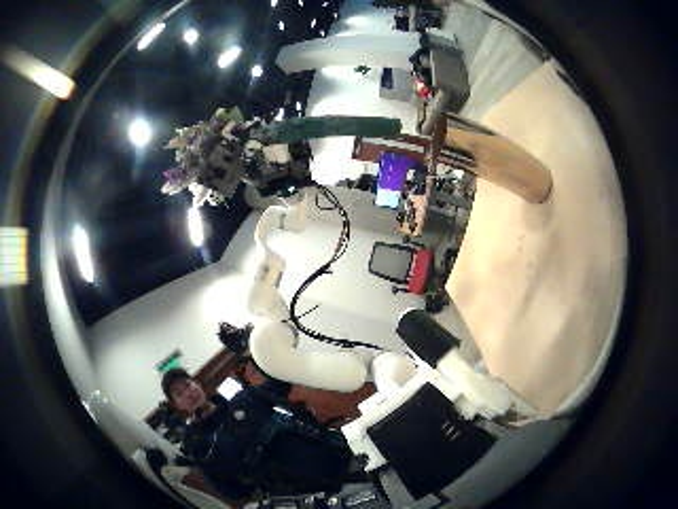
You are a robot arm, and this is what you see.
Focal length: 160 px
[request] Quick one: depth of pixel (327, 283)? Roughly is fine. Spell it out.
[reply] seven feet
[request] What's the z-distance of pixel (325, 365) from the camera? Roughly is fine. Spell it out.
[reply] one foot
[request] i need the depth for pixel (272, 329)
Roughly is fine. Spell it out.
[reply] one foot
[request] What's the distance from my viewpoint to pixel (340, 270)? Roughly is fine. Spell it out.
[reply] seven feet
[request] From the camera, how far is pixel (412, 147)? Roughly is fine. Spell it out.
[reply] ten feet
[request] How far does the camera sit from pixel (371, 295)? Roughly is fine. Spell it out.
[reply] seven feet
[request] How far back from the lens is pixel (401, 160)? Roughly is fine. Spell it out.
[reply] five feet
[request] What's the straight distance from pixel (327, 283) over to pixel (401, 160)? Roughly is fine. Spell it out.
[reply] six feet
